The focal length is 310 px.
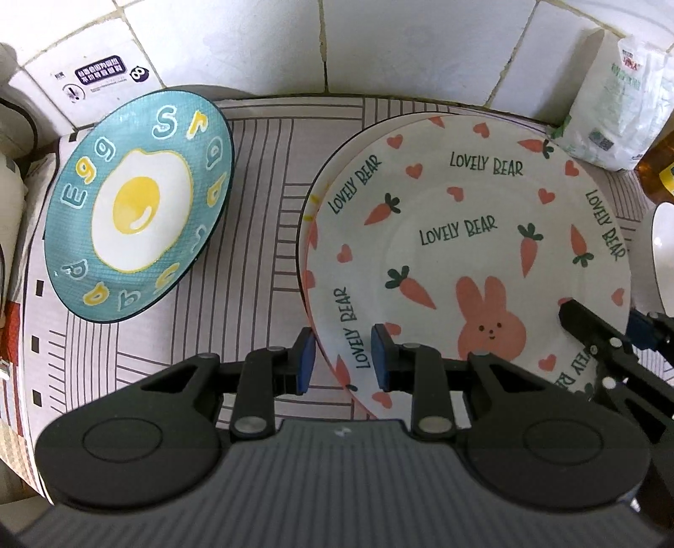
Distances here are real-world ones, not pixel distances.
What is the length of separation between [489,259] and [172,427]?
201 millimetres

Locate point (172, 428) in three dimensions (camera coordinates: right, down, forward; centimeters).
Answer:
(-3.5, 3.4, 5.4)

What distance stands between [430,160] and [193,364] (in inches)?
7.00

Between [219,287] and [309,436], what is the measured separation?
19.3cm

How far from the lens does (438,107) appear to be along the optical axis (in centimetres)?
23.9

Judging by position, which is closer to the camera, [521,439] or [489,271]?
[521,439]

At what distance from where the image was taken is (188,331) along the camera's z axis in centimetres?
22.1

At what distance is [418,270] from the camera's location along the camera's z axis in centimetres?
19.3

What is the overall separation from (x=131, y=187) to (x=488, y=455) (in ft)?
0.98

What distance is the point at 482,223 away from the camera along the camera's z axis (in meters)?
0.20

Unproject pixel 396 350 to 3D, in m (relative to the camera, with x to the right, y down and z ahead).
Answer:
(0.021, 0.029, 0.108)

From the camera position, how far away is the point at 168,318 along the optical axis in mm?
222

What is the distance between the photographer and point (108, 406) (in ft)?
0.18

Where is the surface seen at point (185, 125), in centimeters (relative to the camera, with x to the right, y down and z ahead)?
(-12.9, -12.2, 22.4)

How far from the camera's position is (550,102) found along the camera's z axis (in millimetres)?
215

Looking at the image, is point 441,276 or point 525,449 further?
point 441,276

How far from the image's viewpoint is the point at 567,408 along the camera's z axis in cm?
5.5

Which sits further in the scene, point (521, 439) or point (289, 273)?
point (289, 273)

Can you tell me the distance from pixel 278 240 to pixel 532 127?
0.26 m

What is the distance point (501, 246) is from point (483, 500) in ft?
0.62

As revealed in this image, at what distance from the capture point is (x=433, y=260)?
195mm
